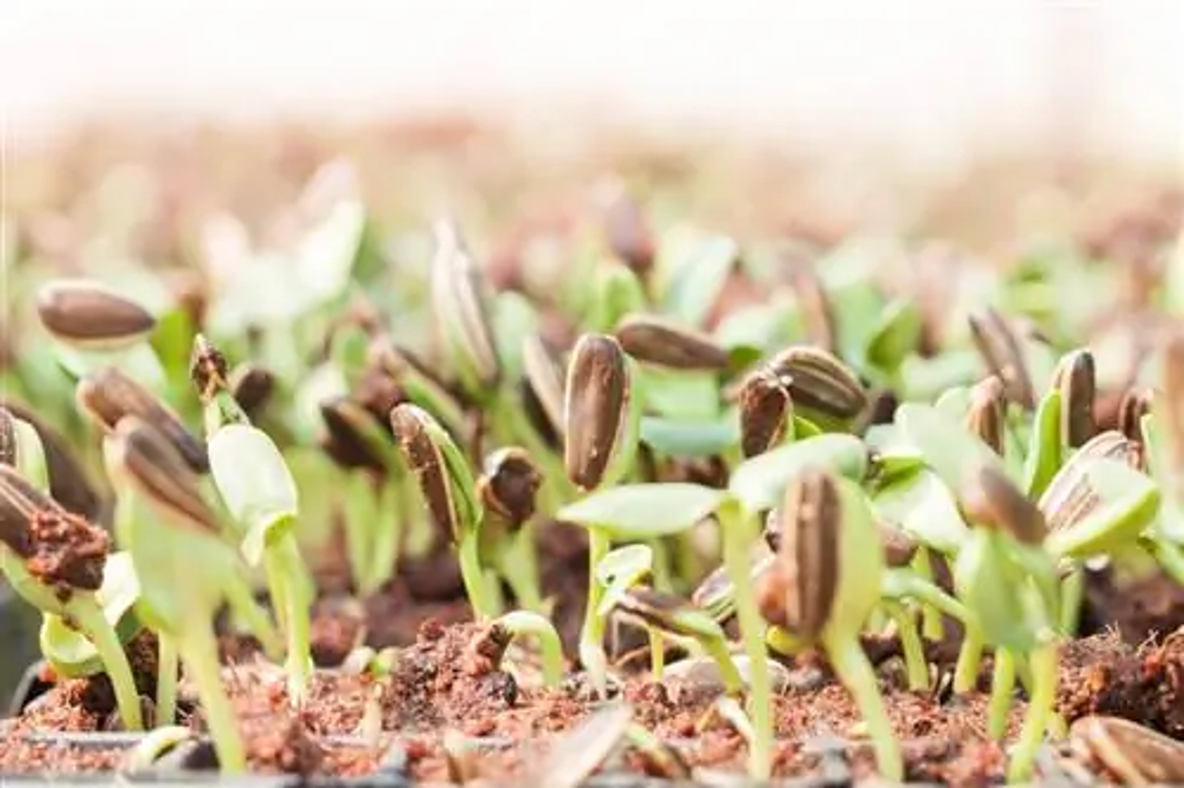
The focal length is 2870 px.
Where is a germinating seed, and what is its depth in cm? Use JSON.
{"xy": [811, 552], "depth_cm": 24.9}
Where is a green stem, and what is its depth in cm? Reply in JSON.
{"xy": [751, 637], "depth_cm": 26.4}
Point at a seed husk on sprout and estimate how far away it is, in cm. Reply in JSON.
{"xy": [91, 315], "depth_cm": 33.9}
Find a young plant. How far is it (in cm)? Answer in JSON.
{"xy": [259, 512], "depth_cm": 28.2}
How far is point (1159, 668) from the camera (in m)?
0.29
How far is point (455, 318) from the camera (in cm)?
35.6
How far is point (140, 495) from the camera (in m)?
0.25
